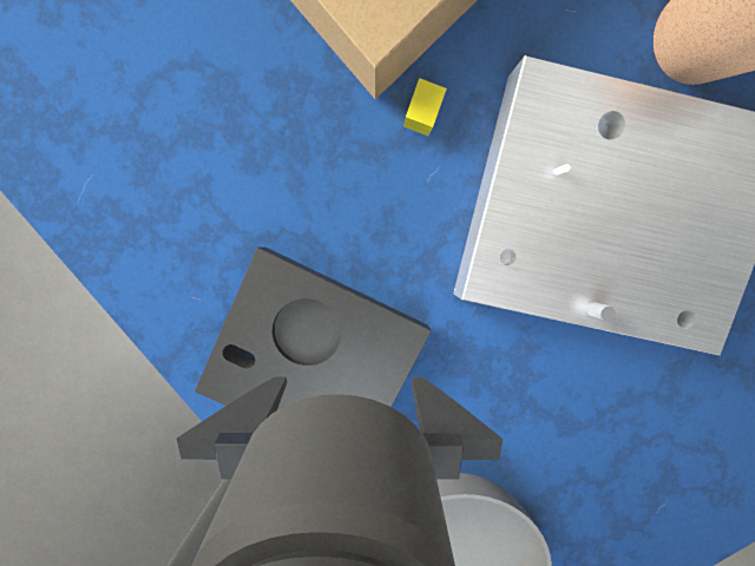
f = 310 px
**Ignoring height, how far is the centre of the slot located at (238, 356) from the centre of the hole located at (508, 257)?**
0.190 metres

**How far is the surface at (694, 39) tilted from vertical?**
13 deg

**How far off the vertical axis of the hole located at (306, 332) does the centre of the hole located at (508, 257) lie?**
0.140 metres

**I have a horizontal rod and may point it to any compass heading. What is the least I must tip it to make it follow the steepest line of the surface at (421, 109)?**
0 deg

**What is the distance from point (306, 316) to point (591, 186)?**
0.200 metres

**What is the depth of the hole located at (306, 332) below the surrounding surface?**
0.005 metres

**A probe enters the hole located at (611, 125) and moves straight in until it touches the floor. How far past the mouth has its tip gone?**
0.014 metres

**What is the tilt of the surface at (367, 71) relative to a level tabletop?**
90 deg

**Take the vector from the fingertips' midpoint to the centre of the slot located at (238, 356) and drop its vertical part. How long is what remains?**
0.081 metres

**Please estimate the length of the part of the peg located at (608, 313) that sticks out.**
0.013 metres

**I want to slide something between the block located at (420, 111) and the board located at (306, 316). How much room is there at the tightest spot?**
0.114 metres

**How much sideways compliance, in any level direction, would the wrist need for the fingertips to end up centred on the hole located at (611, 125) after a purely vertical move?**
0.209 metres

